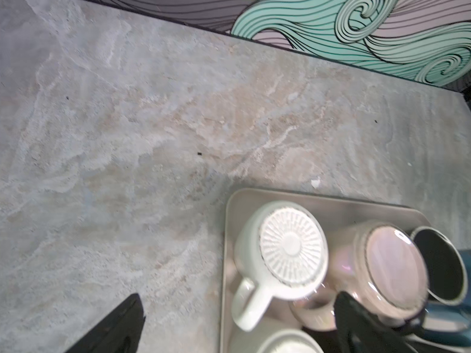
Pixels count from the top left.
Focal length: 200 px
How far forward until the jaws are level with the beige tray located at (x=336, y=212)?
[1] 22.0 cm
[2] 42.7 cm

[1] 22.0 cm

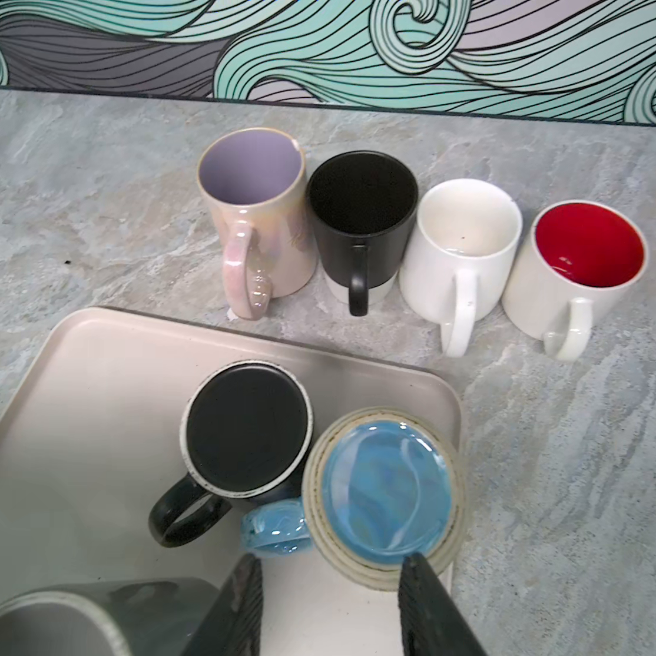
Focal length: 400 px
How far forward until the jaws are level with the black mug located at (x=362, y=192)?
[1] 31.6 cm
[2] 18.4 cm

[1] 31.6 cm

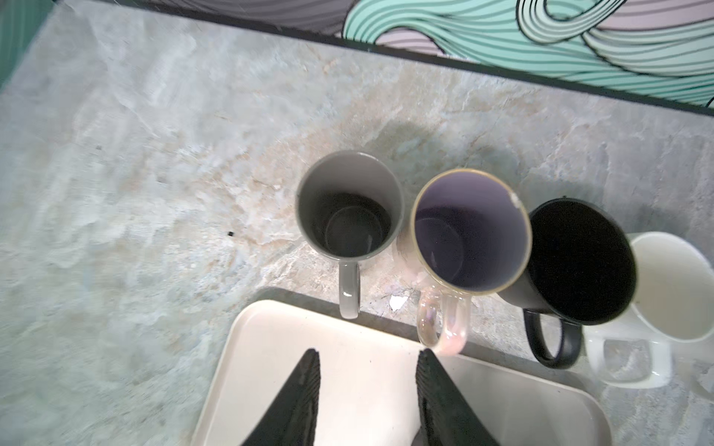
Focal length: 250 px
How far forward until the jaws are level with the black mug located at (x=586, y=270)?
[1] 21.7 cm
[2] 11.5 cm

[2] 11.5 cm

